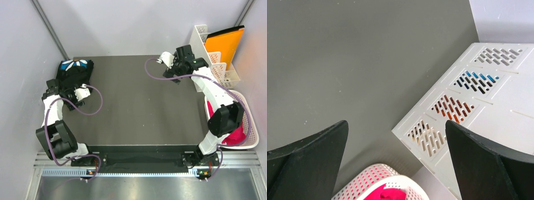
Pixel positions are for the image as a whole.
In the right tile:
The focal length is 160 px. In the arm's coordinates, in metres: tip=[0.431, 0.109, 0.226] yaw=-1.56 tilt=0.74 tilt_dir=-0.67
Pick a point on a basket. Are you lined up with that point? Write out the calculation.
Basket: at (367, 179)
Going straight down, the gripper lands at: (344, 82)
Error right in the image ≈ 0.020 m
Error up in the image ≈ -0.212 m
Image right, in the arm's axes = (cos(yaw), sin(yaw)) = (cos(-1.56), sin(-1.56)) = (0.011, -1.000)
Image up, in the arm's axes = (-sin(yaw), cos(yaw)) = (1.000, 0.011)
Move = error right * image right + error up * image up = 0.020 * (0.011, -1.000) + (-0.212) * (1.000, 0.011) = (-0.212, -0.022) m
New position = tip + move = (0.431, 0.109) + (-0.212, -0.022) = (0.219, 0.087) m
Distance to move = sqrt((-0.212)^2 + (-0.022)^2) = 0.213 m
Lined up (within 0.02 m)? 0.213 >= 0.02, so no
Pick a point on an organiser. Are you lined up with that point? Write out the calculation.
Organiser: at (467, 104)
Going straight down, the gripper lands at: (344, 82)
Error right in the image ≈ 0.209 m
Error up in the image ≈ -0.042 m
Image right, in the arm's axes = (cos(yaw), sin(yaw)) = (cos(-1.56), sin(-1.56)) = (0.011, -1.000)
Image up, in the arm's axes = (-sin(yaw), cos(yaw)) = (1.000, 0.011)
Move = error right * image right + error up * image up = 0.209 * (0.011, -1.000) + (-0.042) * (1.000, 0.011) = (-0.040, -0.209) m
New position = tip + move = (0.431, 0.109) + (-0.040, -0.209) = (0.391, -0.100) m
Distance to move = sqrt((-0.040)^2 + (-0.209)^2) = 0.213 m
Lined up (within 0.02 m)? 0.213 >= 0.02, so no
